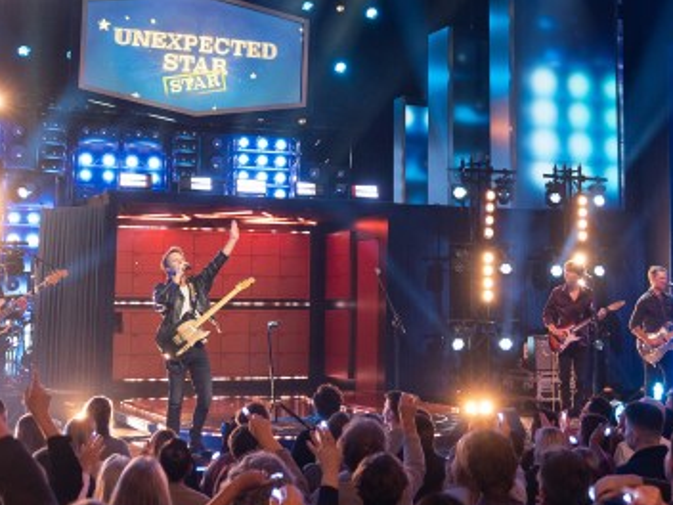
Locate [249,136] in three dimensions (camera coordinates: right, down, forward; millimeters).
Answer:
(-1563, -2135, 21933)

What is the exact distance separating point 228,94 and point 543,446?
621 inches

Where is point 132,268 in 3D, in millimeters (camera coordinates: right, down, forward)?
(-3117, 228, 18985)

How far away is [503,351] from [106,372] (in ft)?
17.0

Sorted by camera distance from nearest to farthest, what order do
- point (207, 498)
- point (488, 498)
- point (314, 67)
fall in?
point (488, 498) < point (207, 498) < point (314, 67)

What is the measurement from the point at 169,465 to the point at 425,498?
2097 millimetres

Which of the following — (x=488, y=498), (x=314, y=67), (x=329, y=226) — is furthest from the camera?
(x=314, y=67)

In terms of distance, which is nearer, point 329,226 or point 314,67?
point 329,226

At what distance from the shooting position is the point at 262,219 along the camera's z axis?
17373 millimetres

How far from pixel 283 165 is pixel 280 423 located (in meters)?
10.9

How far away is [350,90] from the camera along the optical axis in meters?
22.2

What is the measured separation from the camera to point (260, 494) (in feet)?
12.4

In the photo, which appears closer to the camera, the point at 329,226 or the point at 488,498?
the point at 488,498

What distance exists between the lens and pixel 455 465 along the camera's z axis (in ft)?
13.7

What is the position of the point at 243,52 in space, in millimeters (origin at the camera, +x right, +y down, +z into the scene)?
(-1570, -3446, 20482)

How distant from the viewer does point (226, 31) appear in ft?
67.1

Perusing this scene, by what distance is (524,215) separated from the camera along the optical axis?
16.5m

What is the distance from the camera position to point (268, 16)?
20.6 meters

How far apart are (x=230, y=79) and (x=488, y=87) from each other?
480 centimetres

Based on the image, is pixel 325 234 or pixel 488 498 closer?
pixel 488 498

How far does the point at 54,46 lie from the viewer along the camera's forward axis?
68.6 ft

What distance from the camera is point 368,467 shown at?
13.2 ft

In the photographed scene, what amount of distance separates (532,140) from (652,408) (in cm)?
1262
